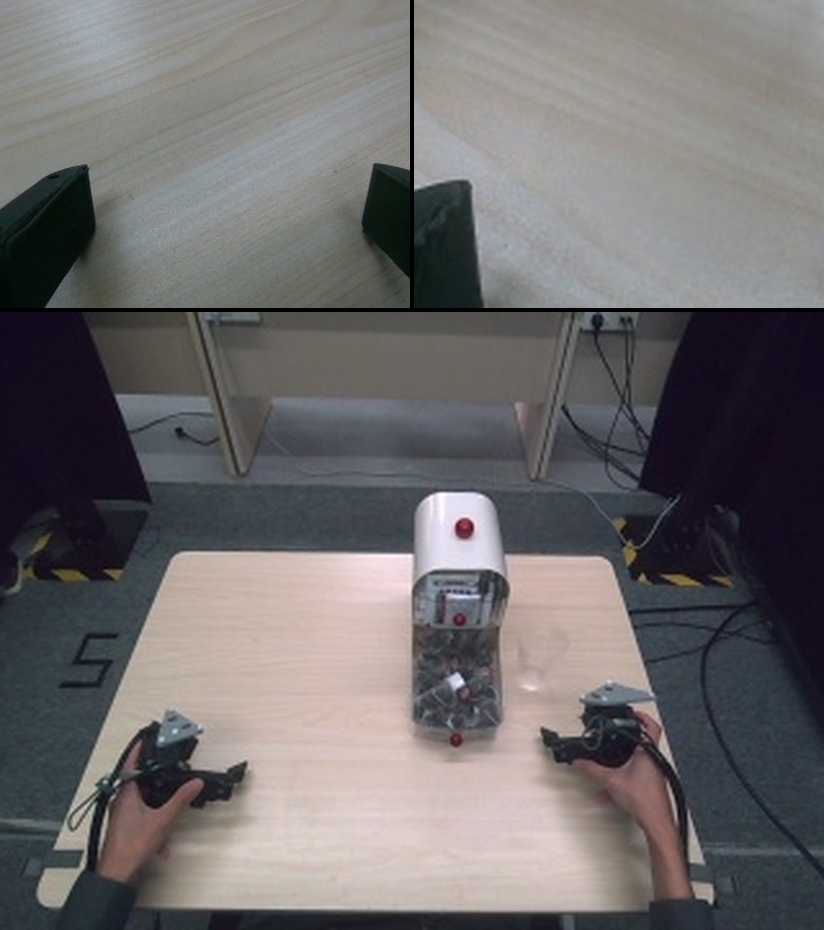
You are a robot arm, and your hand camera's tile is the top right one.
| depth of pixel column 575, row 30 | 0.13 m. |
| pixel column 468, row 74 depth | 0.13 m. |
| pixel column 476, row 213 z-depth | 0.11 m. |
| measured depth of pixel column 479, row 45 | 0.13 m. |
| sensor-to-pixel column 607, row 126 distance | 0.12 m. |
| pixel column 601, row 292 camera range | 0.10 m. |
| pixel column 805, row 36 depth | 0.13 m. |
